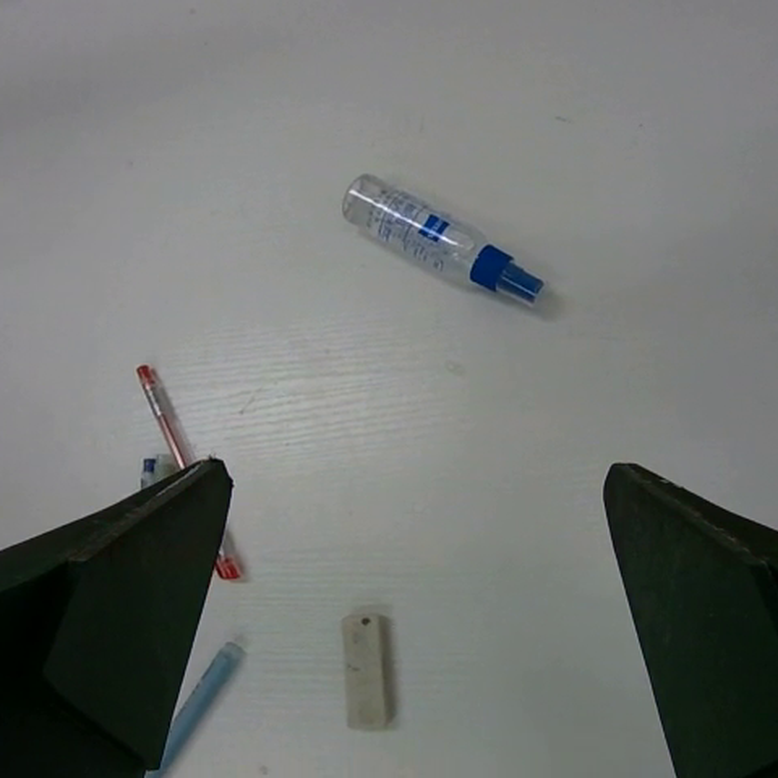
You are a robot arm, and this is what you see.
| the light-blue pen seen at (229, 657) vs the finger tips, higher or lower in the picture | Lower. |
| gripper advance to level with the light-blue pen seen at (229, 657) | 3.4 centimeters. |
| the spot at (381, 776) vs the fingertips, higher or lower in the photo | Lower. |
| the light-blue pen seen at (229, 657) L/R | Left. |
